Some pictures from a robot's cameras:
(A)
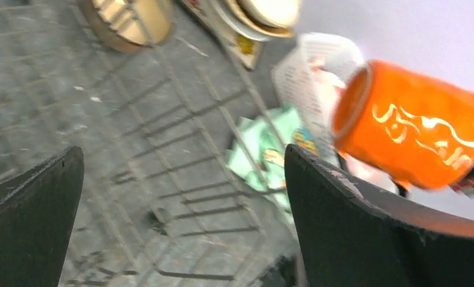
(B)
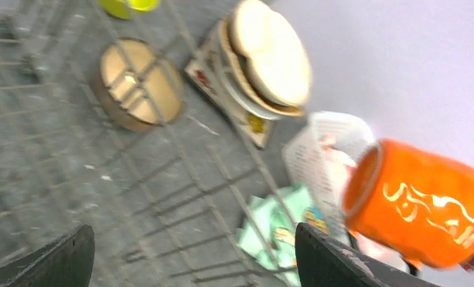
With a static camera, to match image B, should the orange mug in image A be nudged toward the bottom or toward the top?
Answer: Toward the bottom
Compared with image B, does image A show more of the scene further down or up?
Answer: Down
